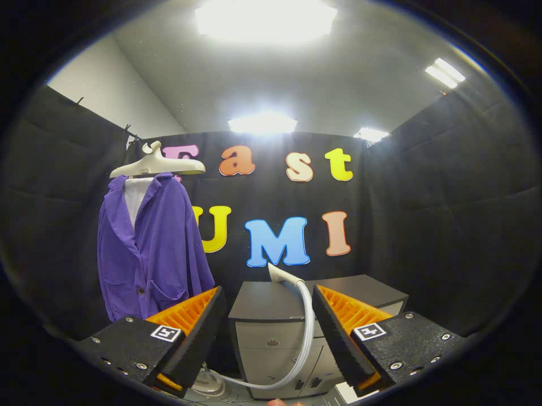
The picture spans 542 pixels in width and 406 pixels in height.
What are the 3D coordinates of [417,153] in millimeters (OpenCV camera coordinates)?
(784, -315, 728)

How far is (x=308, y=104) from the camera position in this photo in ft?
8.91

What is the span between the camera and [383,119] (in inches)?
108.45

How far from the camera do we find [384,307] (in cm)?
34.6

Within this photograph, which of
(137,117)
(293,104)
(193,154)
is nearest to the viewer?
(193,154)

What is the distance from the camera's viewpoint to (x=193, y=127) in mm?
3442

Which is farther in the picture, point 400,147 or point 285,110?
point 285,110

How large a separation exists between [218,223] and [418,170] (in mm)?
1156

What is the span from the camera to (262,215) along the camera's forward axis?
3.444 feet

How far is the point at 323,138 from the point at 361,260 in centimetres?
99.7

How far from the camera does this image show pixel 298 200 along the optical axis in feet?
3.58

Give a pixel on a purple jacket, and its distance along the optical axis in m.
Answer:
(150, 248), 0.404 m

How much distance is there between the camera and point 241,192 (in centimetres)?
108.5

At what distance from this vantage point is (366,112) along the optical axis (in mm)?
2671

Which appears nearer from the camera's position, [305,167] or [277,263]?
[277,263]

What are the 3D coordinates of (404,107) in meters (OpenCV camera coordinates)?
(2.373, -1.992, 2.197)

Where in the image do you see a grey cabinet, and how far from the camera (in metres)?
[268,316], 0.372 metres

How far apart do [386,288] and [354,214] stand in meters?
0.69

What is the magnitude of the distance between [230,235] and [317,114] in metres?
3.08

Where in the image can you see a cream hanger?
(158, 165)
